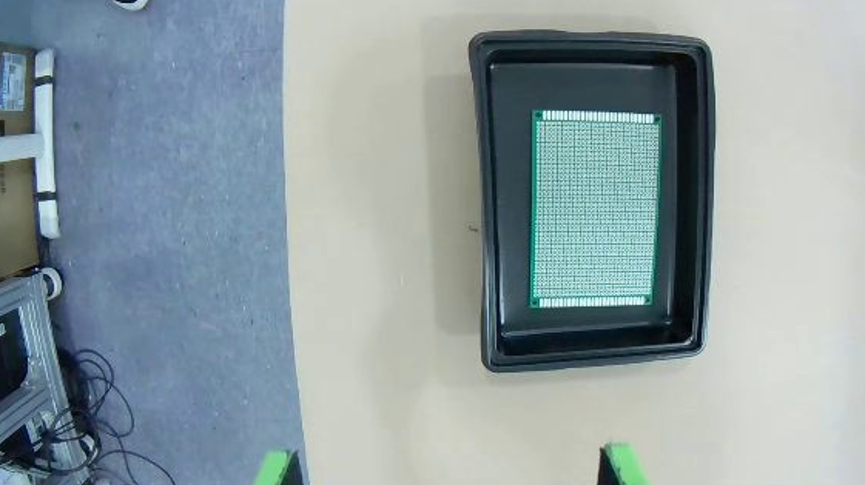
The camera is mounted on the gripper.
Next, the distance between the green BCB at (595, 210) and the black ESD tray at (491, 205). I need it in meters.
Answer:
0.074
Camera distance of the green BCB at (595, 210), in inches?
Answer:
12.8
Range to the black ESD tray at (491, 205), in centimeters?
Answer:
29.1
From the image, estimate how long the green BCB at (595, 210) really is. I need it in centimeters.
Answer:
11.9
